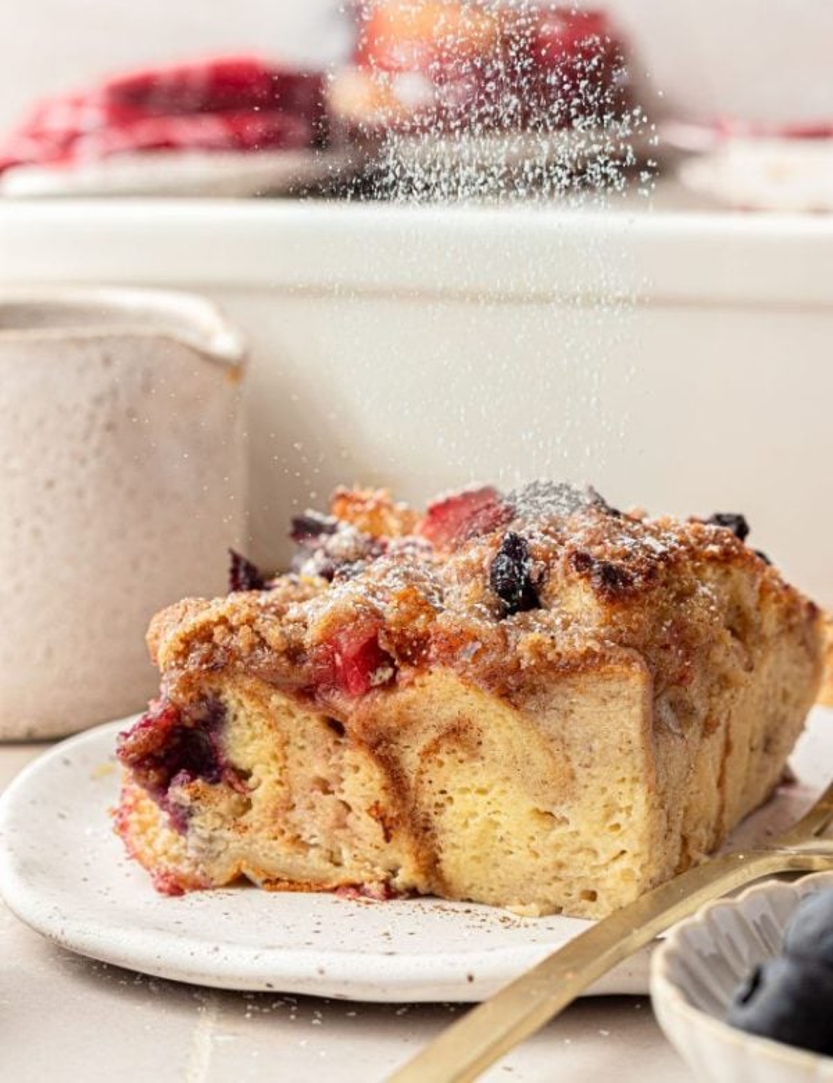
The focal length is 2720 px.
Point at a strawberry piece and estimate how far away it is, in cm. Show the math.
Location: (463, 517)
Opposite edges: (417, 532), (501, 501)
Size in pixels = √((501 − 417)² + (532 − 501)²) = 90 px
True size ≈ 1.6 cm
Distance from the camera = focal length × true size / size in pixels = 2720 × 1.6 / 90 = 48.4 cm
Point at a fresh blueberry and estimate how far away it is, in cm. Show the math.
Location: (514, 575)
Opposite edges: (508, 531), (518, 611)
Size in pixels = √((518 − 508)² + (611 − 531)²) = 81 px
True size ≈ 1.3 cm
Distance from the camera = focal length × true size / size in pixels = 2720 × 1.3 / 81 = 43.7 cm
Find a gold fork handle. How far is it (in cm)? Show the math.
Location: (586, 967)
Opposite edges: (390, 1079), (815, 854)
Size in pixels = √((815 − 390)² + (1079 − 854)²) = 481 px
True size ≈ 6.5 cm
Distance from the camera = focal length × true size / size in pixels = 2720 × 6.5 / 481 = 36.8 cm
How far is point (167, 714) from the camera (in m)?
0.42
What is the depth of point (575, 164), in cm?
44.1
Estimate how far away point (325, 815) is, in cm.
42.8
